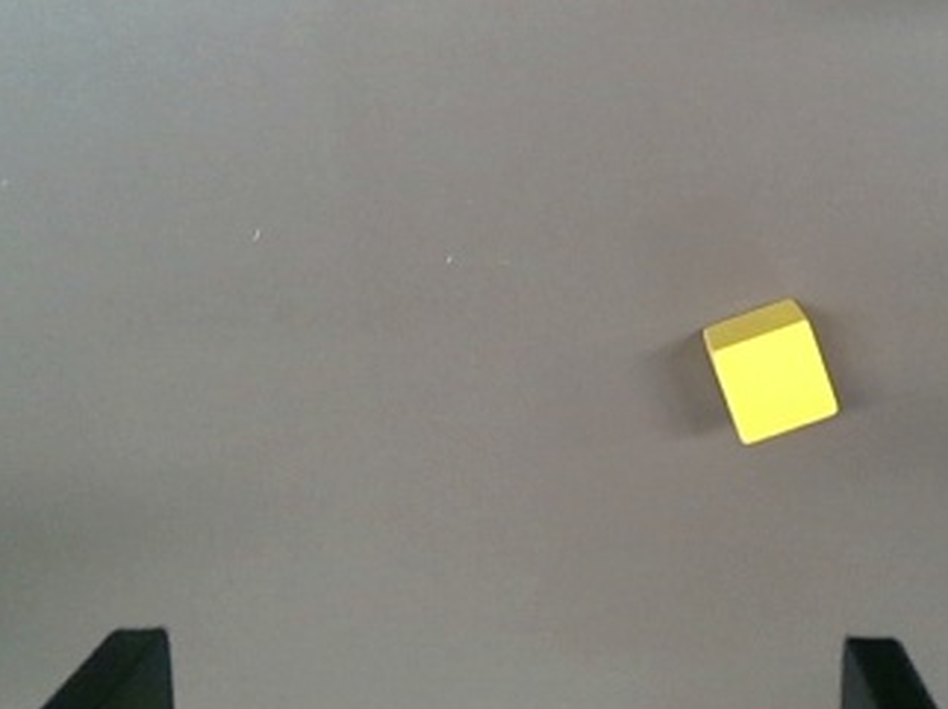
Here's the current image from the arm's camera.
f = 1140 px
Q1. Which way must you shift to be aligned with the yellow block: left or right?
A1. right

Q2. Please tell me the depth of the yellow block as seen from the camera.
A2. 54.5 centimeters

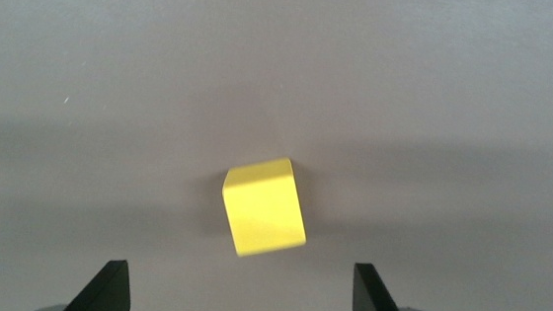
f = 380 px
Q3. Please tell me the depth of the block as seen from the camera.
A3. 26.0 centimeters

